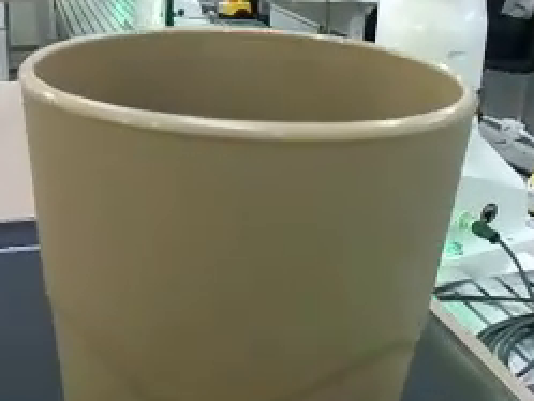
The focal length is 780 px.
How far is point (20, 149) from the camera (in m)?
0.597
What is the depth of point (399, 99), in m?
0.162
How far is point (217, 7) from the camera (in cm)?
239.3
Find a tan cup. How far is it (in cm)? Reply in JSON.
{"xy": [249, 189], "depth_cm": 11.3}
